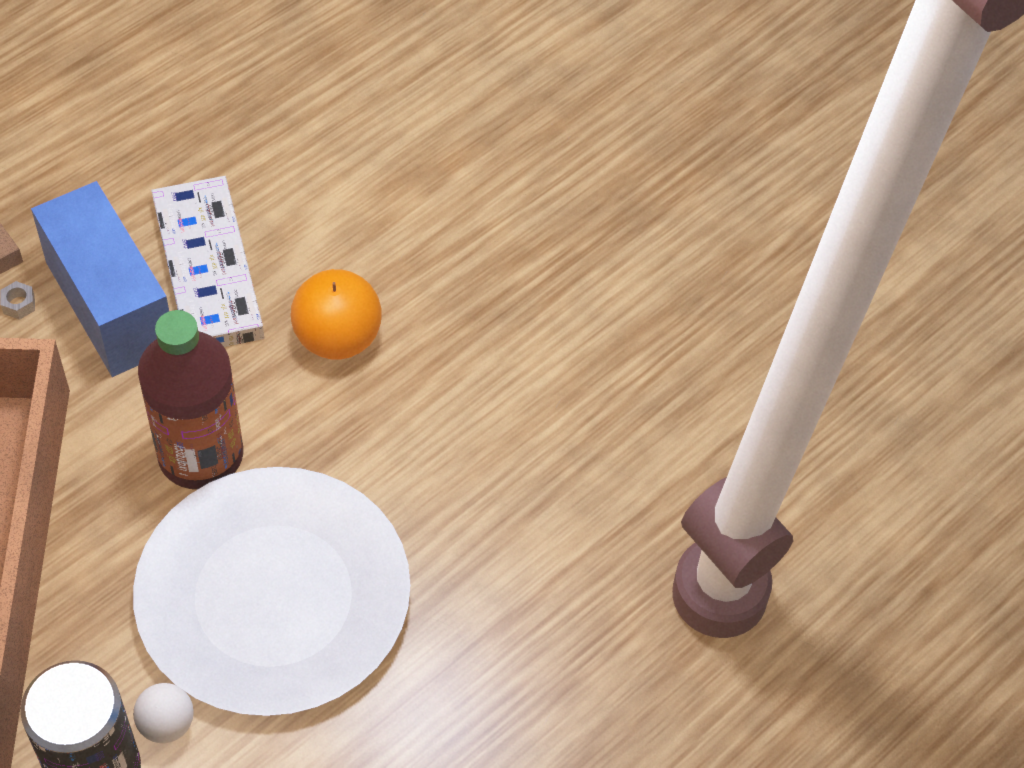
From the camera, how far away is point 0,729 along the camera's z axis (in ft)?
4.603

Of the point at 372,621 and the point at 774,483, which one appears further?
the point at 372,621

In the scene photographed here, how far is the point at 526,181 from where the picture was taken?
1.739 metres

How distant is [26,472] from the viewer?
1.484 m

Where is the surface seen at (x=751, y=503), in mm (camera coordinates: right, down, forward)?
(164, 82, 1376)

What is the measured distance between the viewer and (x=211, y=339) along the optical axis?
1479mm

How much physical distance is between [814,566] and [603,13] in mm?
586

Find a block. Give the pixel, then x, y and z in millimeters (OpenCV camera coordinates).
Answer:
[101,274], at (-324, -86, 1581)

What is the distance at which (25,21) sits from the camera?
1.817m

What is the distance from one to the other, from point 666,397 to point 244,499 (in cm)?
35.0

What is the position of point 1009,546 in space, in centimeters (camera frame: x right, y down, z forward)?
(38.8, 12.7, 156.4)

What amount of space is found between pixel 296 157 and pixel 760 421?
59.6 centimetres

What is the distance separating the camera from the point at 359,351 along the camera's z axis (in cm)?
161.1

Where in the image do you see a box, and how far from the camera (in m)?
(208, 259), 1.659 m

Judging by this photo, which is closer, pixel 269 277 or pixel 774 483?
pixel 774 483

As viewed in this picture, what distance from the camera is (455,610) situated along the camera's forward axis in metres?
1.518

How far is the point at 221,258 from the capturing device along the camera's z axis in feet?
5.445

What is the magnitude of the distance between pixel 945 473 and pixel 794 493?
0.124 meters

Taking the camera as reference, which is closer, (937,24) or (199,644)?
(937,24)
